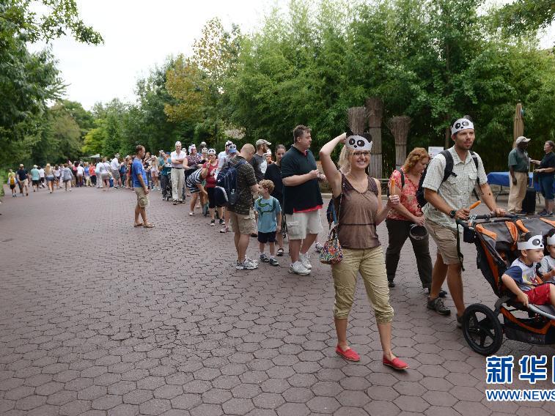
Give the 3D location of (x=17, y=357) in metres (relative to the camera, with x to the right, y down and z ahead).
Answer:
(-2.51, 1.45, 4.31)

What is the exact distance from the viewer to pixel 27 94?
16.5 metres

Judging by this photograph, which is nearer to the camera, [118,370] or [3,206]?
[118,370]

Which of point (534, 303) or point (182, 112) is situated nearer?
point (534, 303)

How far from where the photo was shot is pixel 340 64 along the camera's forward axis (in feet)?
54.1

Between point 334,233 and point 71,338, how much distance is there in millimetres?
2992

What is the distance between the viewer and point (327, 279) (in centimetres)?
639

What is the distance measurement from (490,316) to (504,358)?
38 centimetres

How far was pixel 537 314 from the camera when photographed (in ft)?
12.3

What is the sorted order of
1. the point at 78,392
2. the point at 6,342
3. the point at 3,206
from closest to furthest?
1. the point at 78,392
2. the point at 6,342
3. the point at 3,206

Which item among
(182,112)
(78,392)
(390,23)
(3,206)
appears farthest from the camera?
(182,112)

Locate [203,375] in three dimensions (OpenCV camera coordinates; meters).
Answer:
(-0.63, 1.43, 3.82)

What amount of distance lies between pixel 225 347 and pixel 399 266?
141 inches

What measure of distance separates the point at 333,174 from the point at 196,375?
6.73 feet

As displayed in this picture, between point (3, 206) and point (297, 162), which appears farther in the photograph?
point (3, 206)

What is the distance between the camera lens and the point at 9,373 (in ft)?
13.2

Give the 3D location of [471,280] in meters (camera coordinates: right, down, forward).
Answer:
(2.67, 0.99, 6.22)

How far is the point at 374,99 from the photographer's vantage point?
15642mm

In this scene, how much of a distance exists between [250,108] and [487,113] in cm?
975

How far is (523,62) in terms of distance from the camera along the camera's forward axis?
14.4 m

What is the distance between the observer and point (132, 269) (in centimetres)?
729

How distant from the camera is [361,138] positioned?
3668 millimetres

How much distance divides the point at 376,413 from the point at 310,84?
1505 cm
